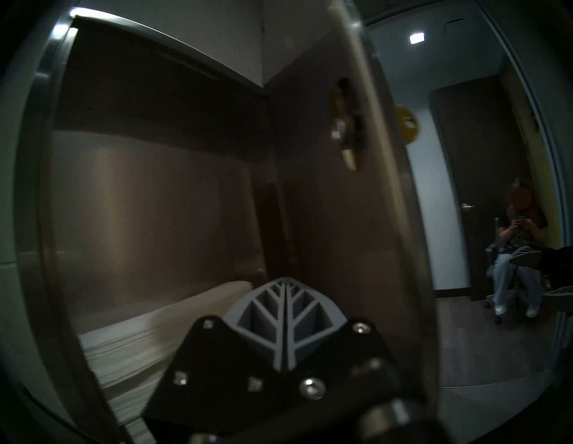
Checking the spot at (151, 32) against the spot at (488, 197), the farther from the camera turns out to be the spot at (488, 197).
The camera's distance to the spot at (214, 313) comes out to 12in.
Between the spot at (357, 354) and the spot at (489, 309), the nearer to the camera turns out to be the spot at (357, 354).
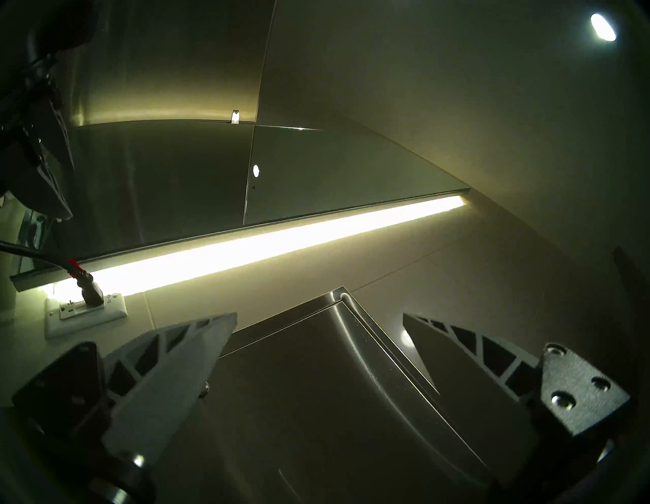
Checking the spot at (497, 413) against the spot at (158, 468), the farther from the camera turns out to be the spot at (158, 468).
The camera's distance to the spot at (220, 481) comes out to 8in.
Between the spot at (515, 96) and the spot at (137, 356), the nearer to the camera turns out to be the spot at (137, 356).
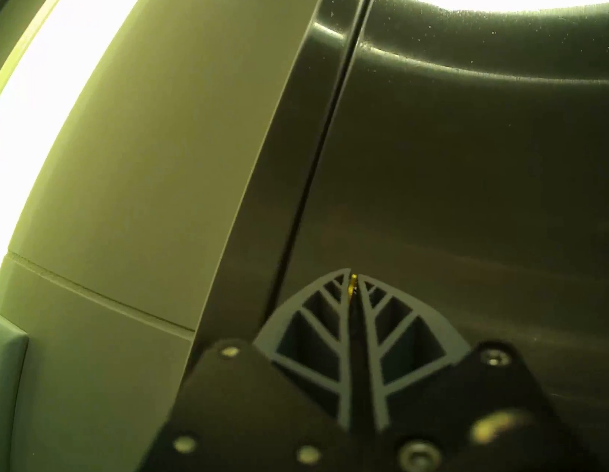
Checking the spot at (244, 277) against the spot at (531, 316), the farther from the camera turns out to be the spot at (244, 277).
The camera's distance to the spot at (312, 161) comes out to 6in.
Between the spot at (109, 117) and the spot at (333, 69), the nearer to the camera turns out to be the spot at (333, 69).
